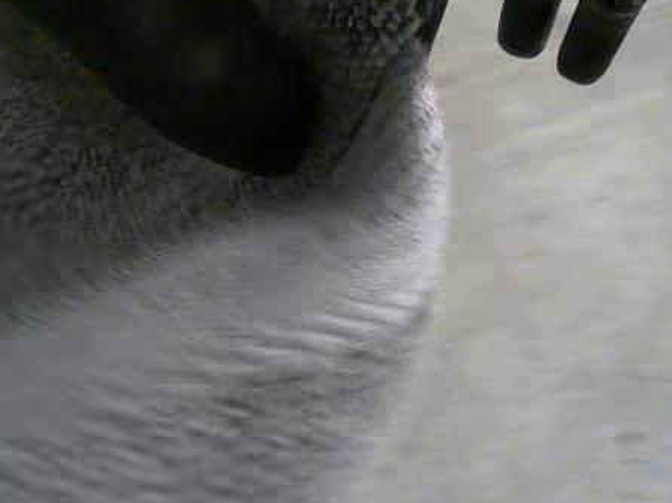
Question: nearer the camera? point (x=647, y=42) or point (x=528, y=386)
Answer: Point (x=528, y=386)

Question: distance point (x=615, y=226) and point (x=647, y=42)
(Unit: inches)
Answer: Roughly 11.1 inches

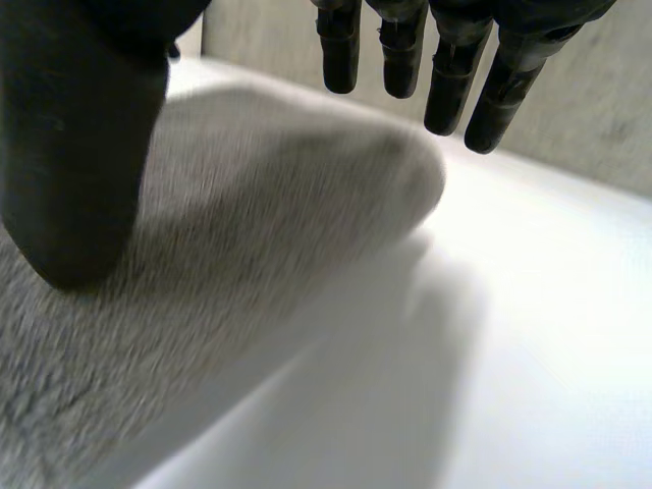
Question: nearer the camera? point (x=509, y=181) or point (x=371, y=30)
Answer: Point (x=509, y=181)

Question: distance point (x=523, y=166) and point (x=524, y=158)
(Unit: inches)
Answer: Roughly 2.6 inches

